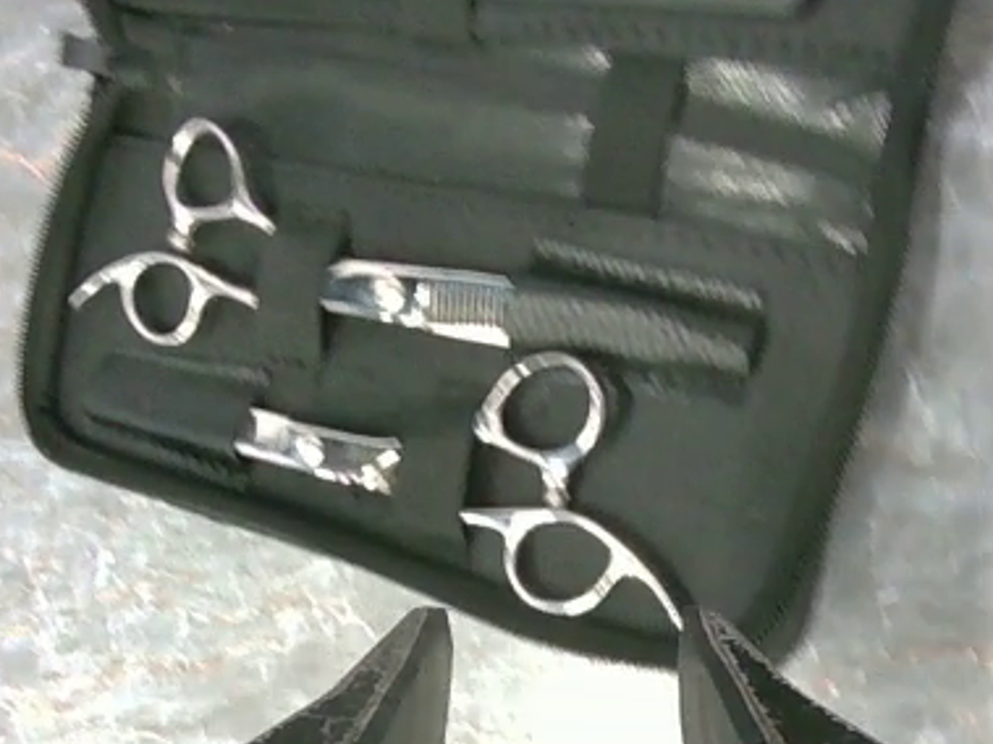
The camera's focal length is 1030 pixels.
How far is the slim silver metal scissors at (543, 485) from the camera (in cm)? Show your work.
Actual size ≈ 5.5 cm
Edge pixels: (504, 373), (586, 610)
Size in the image = √((586 - 504)² + (610 - 373)²) = 251 px
Depth = focal length · actual size / size in the image = 1030 · 5.5 / 251 = 22.6 cm
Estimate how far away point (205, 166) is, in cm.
25.8
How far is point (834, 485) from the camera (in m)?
0.21
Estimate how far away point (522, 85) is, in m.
0.23
